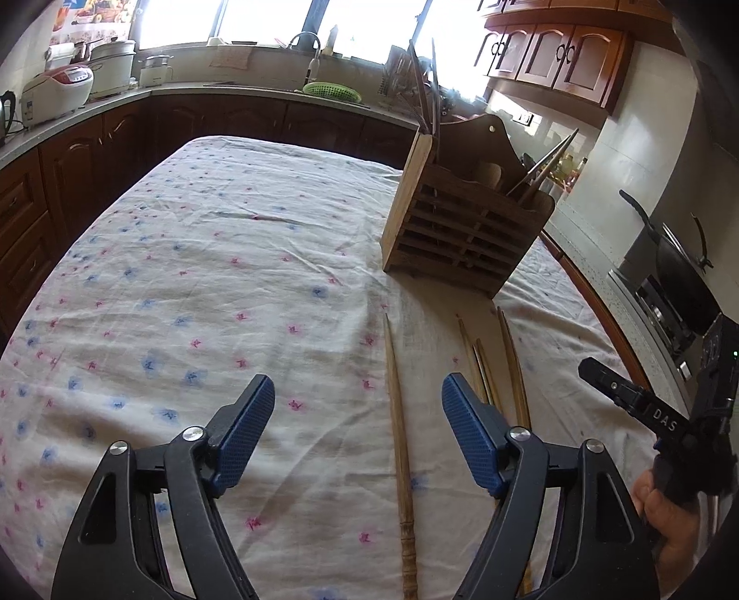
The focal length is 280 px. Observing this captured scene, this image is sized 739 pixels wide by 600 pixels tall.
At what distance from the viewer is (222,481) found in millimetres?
61

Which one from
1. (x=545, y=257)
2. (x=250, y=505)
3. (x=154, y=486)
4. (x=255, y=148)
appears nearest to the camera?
(x=154, y=486)

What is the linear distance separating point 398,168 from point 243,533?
55.26 inches

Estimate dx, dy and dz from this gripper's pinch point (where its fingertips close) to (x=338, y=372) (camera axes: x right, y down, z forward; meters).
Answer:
(-0.011, 0.011, 0.052)

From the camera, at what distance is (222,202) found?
287mm

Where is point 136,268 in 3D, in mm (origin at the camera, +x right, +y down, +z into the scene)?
(-183, -29, 187)

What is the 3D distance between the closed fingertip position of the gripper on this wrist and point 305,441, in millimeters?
52

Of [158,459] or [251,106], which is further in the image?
[251,106]

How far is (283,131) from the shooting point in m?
1.07

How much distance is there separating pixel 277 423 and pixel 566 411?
0.27 metres

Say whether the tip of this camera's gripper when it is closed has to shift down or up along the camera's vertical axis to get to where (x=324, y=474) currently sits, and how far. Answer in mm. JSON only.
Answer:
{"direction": "down", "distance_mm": 57}

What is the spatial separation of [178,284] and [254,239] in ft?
0.29

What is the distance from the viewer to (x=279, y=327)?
0.637 ft

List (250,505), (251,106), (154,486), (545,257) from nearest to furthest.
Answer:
(154,486) < (250,505) < (545,257) < (251,106)

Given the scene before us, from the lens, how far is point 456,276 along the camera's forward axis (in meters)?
0.29

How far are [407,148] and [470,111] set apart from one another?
30.96 inches

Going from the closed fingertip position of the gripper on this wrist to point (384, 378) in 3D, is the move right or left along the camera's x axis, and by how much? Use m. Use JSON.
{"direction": "right", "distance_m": 0.020}

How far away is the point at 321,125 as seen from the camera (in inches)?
42.40

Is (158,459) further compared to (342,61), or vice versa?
(342,61)

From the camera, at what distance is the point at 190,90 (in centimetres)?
83.8

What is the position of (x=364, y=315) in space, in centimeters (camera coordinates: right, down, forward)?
(0.7, 0.9, 22.8)

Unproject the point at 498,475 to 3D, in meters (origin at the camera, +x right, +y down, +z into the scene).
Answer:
(0.040, 0.048, 0.062)

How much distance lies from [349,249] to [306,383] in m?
0.16

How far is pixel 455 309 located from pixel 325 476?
19.8 cm

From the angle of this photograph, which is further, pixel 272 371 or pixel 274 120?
pixel 274 120

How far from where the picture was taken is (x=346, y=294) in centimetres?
23.9

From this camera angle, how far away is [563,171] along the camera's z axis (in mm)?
920
